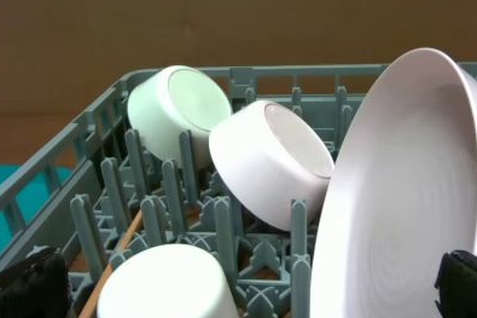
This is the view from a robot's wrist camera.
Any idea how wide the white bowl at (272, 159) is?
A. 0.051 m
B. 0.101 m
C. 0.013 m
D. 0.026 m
B
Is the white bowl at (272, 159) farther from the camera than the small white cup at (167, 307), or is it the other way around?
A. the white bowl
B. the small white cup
A
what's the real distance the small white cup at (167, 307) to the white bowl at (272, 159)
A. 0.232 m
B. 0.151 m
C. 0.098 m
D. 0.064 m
B
